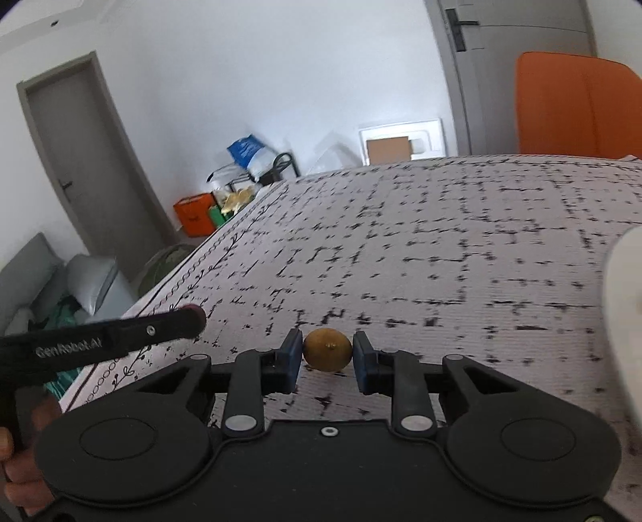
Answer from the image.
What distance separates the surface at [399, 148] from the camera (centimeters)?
The depth is 149.4 cm.

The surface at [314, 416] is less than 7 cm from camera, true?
no

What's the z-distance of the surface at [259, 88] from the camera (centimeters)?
It's roughly 158.8 cm from the lens.

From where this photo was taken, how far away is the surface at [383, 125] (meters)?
It's roughly 1.504 m from the lens.

